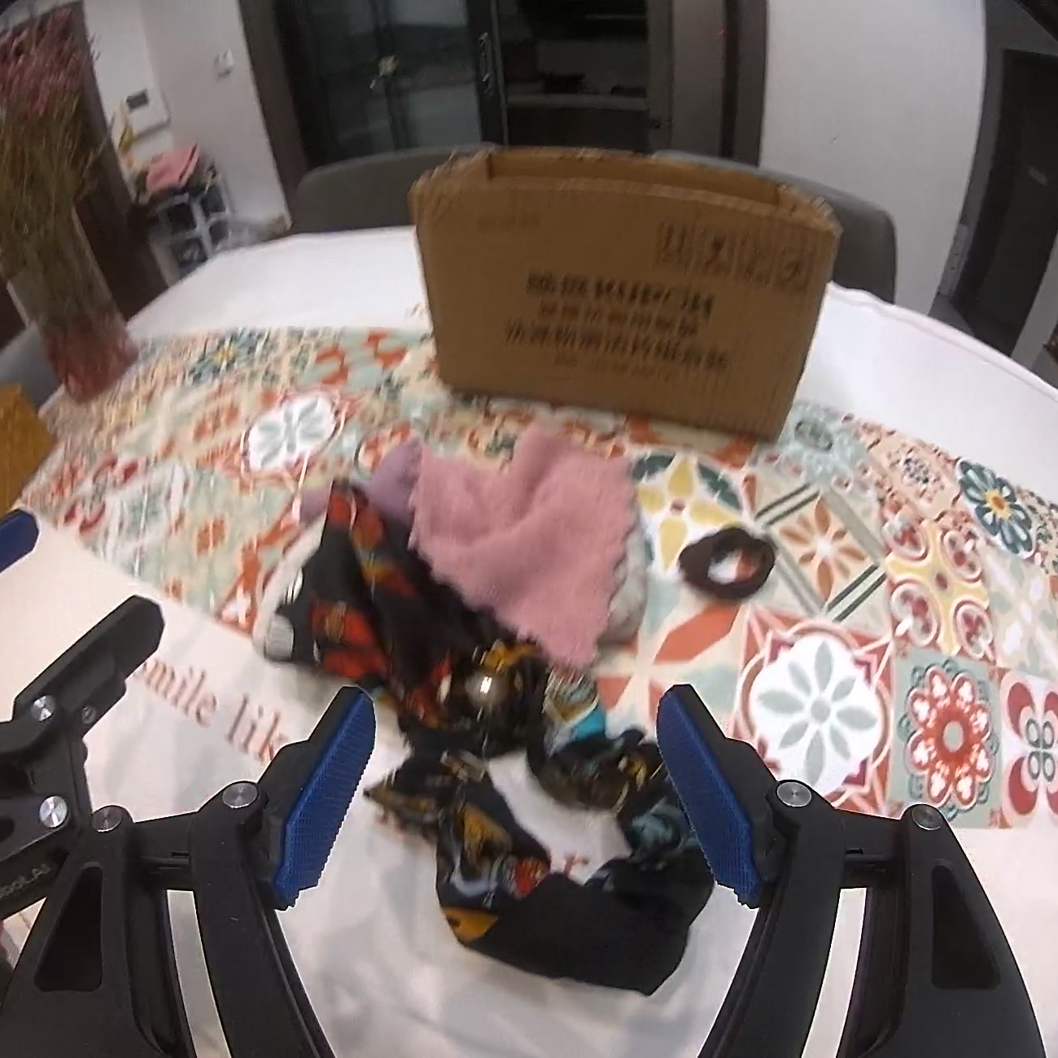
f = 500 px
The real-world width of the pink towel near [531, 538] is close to 0.093 m.
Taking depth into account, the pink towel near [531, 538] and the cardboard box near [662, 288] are 0.152 m apart.
